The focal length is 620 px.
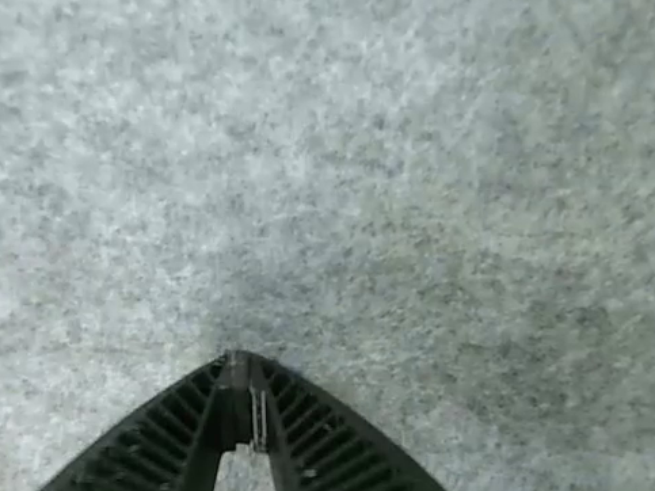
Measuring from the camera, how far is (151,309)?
11.6cm

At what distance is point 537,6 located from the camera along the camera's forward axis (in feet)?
0.360

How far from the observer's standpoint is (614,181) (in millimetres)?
117

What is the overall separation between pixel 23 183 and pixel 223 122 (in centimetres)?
3.8

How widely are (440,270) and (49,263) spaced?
0.074 metres

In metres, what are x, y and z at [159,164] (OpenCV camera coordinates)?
(-0.031, -0.015, 0.111)

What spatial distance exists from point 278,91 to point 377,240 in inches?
1.28

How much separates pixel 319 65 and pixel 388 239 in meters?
0.034

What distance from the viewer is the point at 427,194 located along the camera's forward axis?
115 mm

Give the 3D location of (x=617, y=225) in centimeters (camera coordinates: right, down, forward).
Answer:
(5.3, -0.4, 11.9)

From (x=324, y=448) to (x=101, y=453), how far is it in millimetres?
35

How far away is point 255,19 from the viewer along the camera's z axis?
107 millimetres

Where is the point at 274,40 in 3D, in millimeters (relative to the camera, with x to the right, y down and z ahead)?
(-9, -35, 108)

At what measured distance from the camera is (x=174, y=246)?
0.374ft

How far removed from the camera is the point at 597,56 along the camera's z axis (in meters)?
0.112

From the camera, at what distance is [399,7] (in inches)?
4.26

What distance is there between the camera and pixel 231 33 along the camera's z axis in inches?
4.21

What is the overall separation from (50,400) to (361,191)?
0.074 meters
